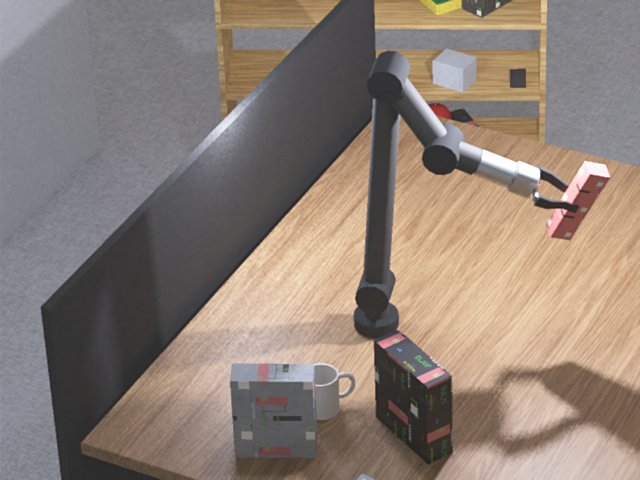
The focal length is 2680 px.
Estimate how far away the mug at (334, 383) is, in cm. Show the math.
Real span ≈ 9.3 cm
Edge pixels: (334, 367), (336, 414)
Span in the image = sqrt((336 - 334)^2 + (414 - 367)^2) = 47 px
Depth = focal length * real span / span in the image = 2680 * 9.3 / 47 = 530.3 cm
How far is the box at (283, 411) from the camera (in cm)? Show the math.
Real span ≈ 16.0 cm
Edge pixels: (232, 411), (315, 411)
Span in the image = 315 - 232 = 83 px
Depth = focal length * real span / span in the image = 2680 * 16.0 / 83 = 516.6 cm
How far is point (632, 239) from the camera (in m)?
5.76
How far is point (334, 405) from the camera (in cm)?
529.6
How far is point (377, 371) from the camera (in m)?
5.23
